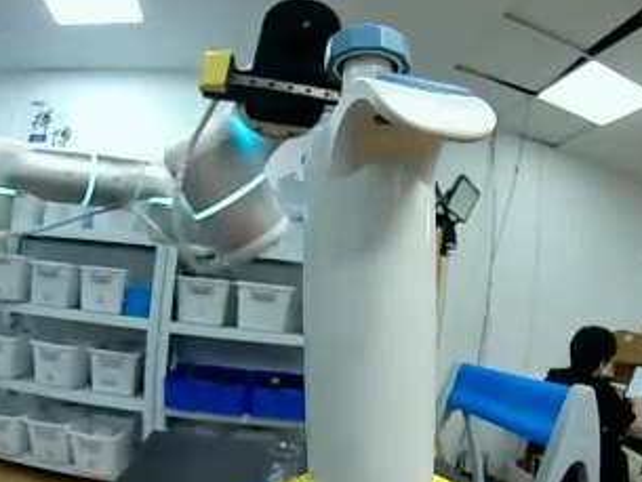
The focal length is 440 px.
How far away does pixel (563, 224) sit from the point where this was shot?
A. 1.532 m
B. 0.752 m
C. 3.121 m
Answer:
C. 3.121 m
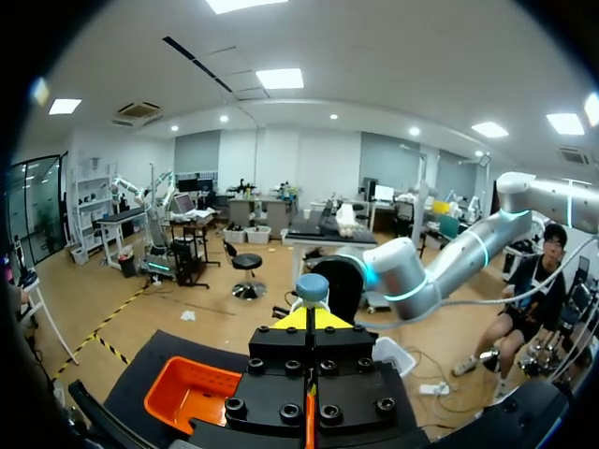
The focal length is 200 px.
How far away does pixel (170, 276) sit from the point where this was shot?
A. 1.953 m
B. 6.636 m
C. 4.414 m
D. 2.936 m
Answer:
A. 1.953 m
